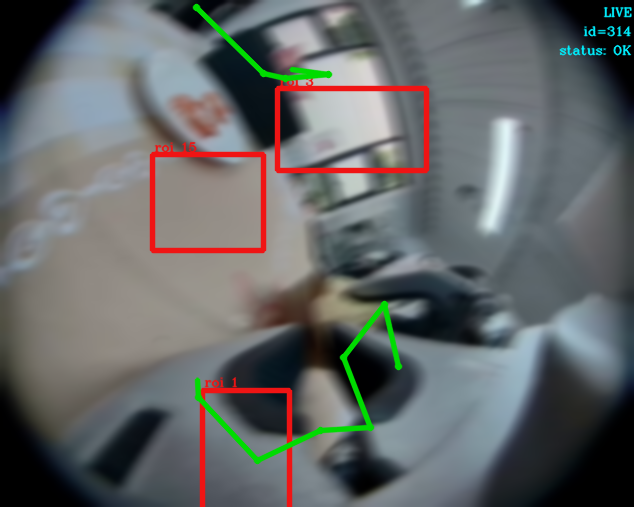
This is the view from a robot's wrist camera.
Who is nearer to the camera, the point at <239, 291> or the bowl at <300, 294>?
the point at <239, 291>
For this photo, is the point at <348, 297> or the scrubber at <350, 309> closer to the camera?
the scrubber at <350, 309>
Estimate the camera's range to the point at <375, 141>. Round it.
86 in
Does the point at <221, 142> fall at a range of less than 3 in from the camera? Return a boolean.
false
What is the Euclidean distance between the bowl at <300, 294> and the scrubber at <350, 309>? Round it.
2 in
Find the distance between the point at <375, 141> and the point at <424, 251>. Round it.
112 in
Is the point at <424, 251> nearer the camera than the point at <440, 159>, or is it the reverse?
the point at <440, 159>
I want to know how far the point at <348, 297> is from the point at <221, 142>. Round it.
8 in
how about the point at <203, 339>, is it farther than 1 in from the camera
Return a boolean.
true
